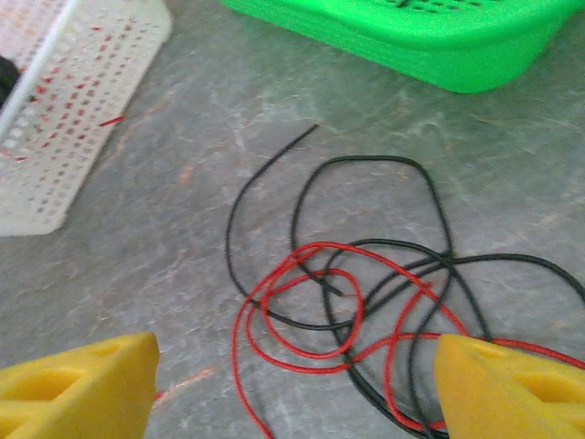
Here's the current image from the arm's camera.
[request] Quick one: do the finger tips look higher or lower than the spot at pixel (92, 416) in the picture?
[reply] Higher
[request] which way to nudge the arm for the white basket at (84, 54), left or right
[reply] Left
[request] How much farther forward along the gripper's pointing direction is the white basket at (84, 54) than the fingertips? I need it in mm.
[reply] Approx. 281 millimeters
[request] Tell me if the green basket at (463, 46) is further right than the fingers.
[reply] Yes
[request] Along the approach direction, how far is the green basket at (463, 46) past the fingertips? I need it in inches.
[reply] Approx. 3.4 inches
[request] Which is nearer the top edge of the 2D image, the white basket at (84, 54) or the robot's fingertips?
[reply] The white basket at (84, 54)
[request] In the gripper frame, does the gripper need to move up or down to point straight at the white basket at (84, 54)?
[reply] Up
